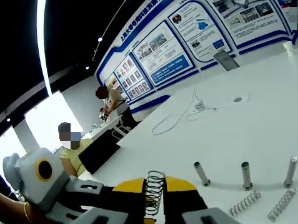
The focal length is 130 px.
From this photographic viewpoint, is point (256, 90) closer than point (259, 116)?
No

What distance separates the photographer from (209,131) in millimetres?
363

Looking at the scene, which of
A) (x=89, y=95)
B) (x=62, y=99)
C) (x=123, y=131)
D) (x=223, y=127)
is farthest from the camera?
(x=89, y=95)

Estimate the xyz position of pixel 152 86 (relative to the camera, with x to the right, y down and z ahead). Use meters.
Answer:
(0.088, -0.627, 3.135)

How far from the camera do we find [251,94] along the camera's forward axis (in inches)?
14.79

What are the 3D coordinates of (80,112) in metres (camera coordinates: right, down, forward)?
(-2.389, -0.003, 4.175)

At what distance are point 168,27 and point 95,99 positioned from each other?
3613mm

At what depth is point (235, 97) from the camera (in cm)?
44.2

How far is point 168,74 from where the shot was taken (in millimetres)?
2657

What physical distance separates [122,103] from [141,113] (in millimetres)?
1469

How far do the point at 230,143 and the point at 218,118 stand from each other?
0.15m

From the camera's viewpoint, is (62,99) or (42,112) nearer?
(42,112)

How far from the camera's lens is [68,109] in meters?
3.90

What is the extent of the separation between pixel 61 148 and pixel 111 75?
290.8 cm

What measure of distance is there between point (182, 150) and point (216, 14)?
2.10 metres

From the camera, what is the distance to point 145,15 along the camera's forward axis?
2.12m

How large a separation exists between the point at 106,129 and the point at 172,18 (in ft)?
7.46

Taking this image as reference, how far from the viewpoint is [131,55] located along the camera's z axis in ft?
9.80

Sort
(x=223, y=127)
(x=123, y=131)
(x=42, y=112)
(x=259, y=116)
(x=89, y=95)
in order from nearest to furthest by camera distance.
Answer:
(x=259, y=116), (x=223, y=127), (x=123, y=131), (x=42, y=112), (x=89, y=95)

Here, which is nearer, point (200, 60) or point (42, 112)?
point (200, 60)

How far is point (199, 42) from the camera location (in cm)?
186.5

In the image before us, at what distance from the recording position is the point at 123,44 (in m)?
2.93

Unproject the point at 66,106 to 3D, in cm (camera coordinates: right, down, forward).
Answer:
(-282.9, -20.1, 387.0)
